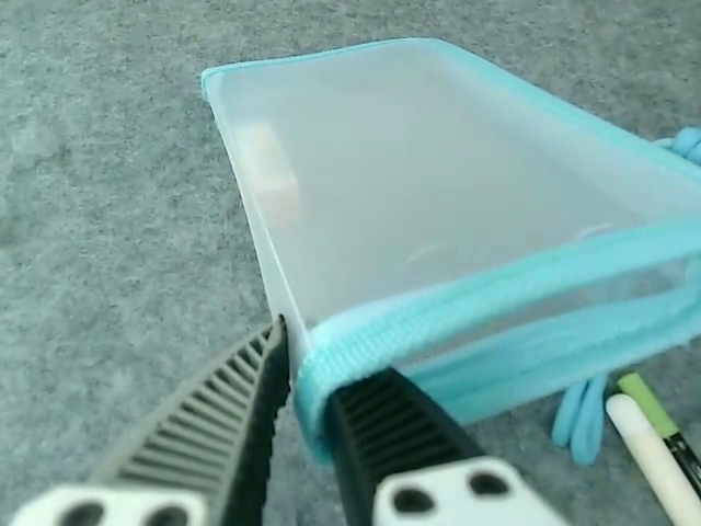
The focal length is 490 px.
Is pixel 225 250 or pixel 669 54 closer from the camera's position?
pixel 225 250

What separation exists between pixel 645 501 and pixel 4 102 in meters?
0.325

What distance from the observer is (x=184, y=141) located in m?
0.235

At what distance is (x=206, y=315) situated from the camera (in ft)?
0.653

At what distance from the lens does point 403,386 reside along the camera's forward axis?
104mm

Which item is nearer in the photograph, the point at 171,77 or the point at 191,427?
the point at 191,427

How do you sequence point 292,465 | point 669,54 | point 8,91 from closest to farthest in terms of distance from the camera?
point 292,465 → point 8,91 → point 669,54

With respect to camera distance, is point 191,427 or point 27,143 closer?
point 191,427

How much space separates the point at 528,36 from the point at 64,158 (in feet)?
1.007

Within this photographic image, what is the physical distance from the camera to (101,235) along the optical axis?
0.213 m

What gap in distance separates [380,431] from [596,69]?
0.333 meters

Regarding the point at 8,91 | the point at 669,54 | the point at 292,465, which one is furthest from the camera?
the point at 669,54

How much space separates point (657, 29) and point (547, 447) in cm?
32.5

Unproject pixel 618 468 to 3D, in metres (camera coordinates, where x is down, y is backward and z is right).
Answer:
(0.072, -0.179, 0.097)

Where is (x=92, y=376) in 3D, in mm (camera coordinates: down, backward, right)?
(41, -191, -99)

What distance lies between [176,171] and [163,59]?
8.1cm

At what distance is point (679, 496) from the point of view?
16.8 centimetres

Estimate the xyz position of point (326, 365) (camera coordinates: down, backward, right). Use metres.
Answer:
(0.021, -0.105, -0.005)

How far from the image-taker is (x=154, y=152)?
23.1cm

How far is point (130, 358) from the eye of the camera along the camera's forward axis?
193 millimetres

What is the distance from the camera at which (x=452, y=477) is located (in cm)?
7.5

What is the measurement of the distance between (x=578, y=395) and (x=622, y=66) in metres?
0.253

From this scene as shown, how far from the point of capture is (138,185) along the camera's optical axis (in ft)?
0.730
